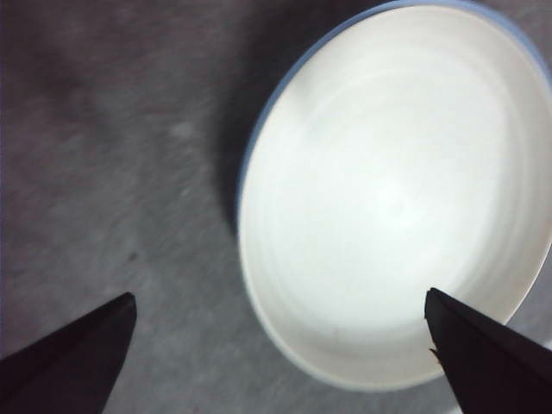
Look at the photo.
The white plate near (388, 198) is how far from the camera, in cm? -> 22.6 cm.
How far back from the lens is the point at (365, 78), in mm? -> I'd say 195 mm.
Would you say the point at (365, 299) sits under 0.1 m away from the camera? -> Nope.
